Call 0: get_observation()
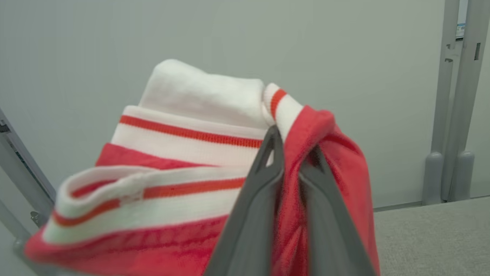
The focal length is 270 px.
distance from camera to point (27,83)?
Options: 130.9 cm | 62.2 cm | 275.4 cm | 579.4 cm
62.2 cm

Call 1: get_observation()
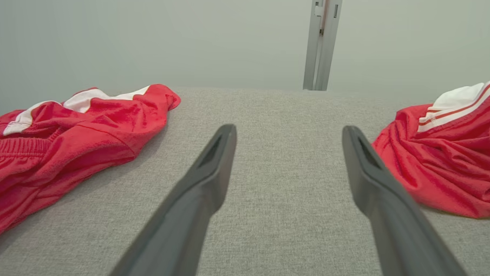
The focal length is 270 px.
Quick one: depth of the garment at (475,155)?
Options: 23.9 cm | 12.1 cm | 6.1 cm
23.9 cm

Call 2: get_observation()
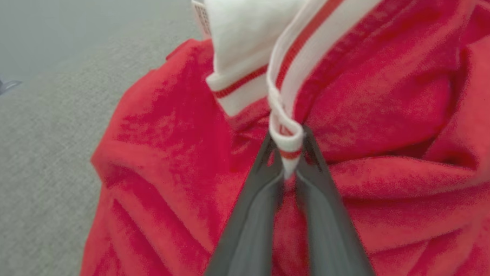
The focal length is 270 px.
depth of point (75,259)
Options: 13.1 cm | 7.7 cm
13.1 cm

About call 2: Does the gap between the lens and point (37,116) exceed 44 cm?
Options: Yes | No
No

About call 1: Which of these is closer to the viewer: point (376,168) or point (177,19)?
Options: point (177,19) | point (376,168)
point (376,168)

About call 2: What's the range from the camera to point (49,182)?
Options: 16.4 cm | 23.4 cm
16.4 cm

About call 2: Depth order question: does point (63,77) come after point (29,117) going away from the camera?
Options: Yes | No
Yes

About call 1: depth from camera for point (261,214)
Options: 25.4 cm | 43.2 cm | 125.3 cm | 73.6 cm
25.4 cm

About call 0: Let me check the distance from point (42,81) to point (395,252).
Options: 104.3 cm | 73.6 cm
73.6 cm

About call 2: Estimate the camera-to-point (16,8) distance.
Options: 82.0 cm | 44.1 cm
44.1 cm

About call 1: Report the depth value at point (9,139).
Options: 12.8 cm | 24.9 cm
24.9 cm

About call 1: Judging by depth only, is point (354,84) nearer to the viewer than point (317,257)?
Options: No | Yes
No

